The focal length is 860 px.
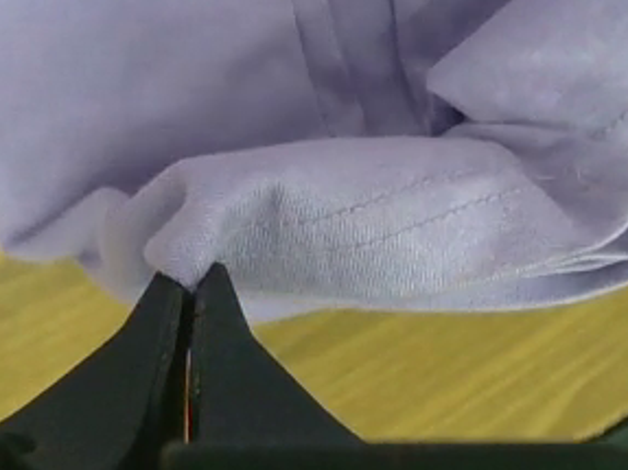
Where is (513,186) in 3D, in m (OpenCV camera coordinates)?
(0.041, -0.010, 0.183)

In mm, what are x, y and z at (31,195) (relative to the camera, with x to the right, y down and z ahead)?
(-68, -9, 201)

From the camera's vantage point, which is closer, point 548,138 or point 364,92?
point 548,138

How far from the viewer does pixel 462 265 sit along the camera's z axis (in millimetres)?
176

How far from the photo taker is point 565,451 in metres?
0.04

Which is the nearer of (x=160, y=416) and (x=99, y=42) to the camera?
(x=160, y=416)

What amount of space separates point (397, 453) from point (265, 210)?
0.410 ft

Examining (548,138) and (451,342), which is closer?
(548,138)

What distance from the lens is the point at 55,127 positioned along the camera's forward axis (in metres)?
0.20

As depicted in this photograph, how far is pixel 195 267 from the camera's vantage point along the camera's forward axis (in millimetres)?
140

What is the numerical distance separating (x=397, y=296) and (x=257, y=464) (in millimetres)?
142

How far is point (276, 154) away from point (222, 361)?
0.07 metres

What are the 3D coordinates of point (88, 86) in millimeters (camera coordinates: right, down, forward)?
(-53, -35, 196)

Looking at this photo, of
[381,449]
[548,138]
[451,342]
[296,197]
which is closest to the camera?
[381,449]

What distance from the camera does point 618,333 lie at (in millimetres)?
322

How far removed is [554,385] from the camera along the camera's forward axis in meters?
0.32

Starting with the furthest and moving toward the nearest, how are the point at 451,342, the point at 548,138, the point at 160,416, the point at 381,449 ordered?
the point at 451,342, the point at 548,138, the point at 160,416, the point at 381,449

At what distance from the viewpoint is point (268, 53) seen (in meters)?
0.21

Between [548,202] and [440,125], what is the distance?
1.50 inches

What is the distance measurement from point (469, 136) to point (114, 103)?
0.08 metres

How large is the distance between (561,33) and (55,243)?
12.5 cm

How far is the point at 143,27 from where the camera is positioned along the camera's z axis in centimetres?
19.6

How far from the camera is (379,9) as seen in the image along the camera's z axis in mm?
218
